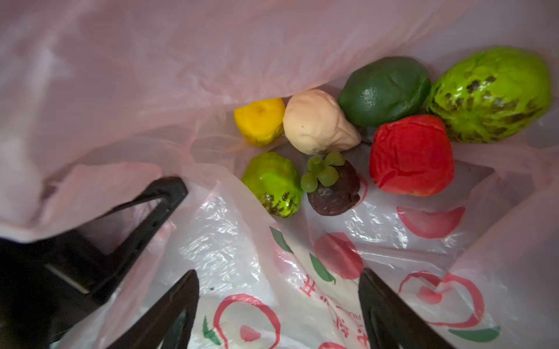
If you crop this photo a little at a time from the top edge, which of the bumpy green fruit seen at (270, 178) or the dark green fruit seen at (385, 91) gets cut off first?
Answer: the dark green fruit
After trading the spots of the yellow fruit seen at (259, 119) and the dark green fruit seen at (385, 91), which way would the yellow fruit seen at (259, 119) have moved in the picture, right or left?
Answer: right
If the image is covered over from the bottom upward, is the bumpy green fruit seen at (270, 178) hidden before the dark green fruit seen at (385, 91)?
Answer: yes
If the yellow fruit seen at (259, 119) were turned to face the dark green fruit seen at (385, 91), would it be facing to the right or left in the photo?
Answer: right
